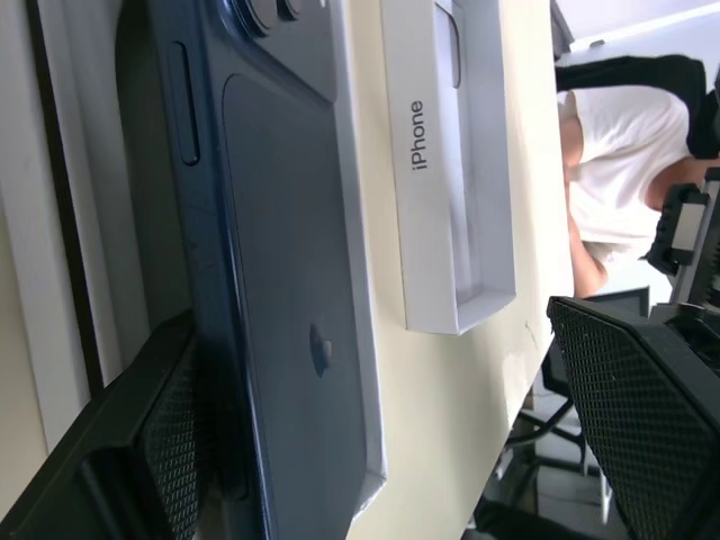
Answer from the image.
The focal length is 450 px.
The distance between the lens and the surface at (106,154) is 0.085 m.
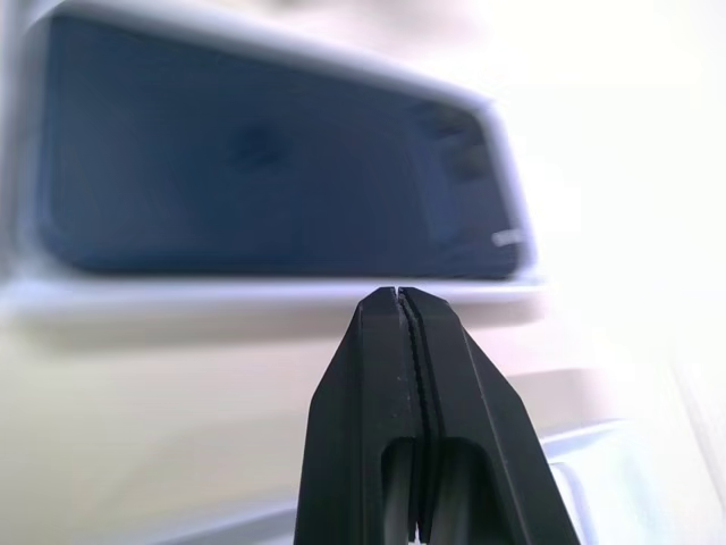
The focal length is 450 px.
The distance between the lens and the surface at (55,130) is 0.110 m.
